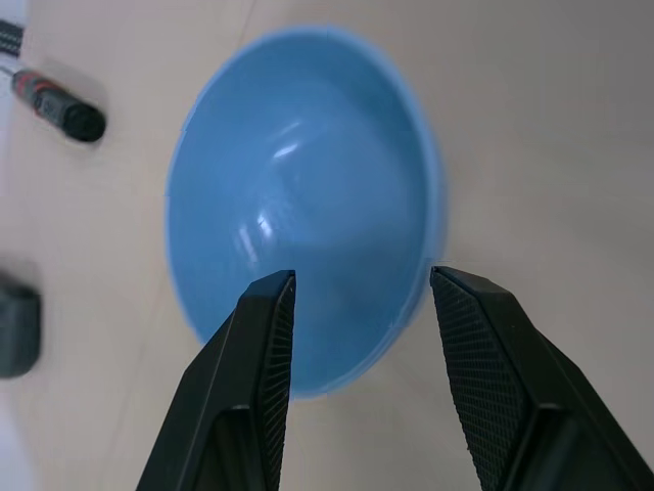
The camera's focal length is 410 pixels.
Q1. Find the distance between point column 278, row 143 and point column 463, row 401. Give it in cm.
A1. 15.0 centimeters

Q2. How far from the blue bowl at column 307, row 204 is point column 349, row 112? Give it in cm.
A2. 4.7 centimeters

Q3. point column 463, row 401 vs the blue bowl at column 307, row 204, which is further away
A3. the blue bowl at column 307, row 204

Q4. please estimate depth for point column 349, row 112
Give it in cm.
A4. 17.3 centimeters

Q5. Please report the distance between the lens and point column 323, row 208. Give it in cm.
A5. 19.0 centimeters

